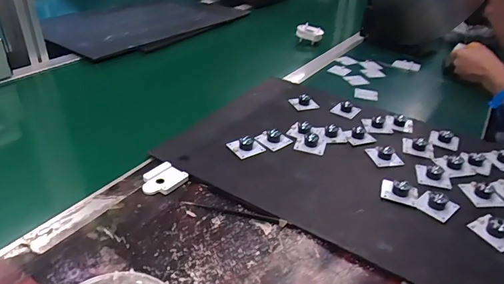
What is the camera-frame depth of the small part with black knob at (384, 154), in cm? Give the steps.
Edge pixels: (364, 150), (404, 164)
True size across the view ≈ 6.2 cm
Size in the image = √((404 - 364)² + (164 - 150)²) = 42 px
Focal length ≈ 370 px
Depth = focal length · true size / size in the image = 370 · 6.2 / 42 = 54.6 cm
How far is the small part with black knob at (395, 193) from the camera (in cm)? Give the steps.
Edge pixels: (381, 186), (418, 196)
True size across the view ≈ 5.0 cm
Size in the image = √((418 - 381)² + (196 - 186)²) = 38 px
Depth = focal length · true size / size in the image = 370 · 5.0 / 38 = 48.7 cm
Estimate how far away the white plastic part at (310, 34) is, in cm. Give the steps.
Edge pixels: (296, 28), (322, 38)
True size across the view ≈ 7.5 cm
Size in the image = √((322 - 296)² + (38 - 28)²) = 28 px
Depth = focal length · true size / size in the image = 370 · 7.5 / 28 = 99.1 cm
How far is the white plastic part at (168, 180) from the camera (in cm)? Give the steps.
Edge pixels: (144, 193), (182, 171)
True size across the view ≈ 5.7 cm
Size in the image = √((182 - 144)² + (193 - 171)²) = 44 px
Depth = focal length · true size / size in the image = 370 · 5.7 / 44 = 47.9 cm
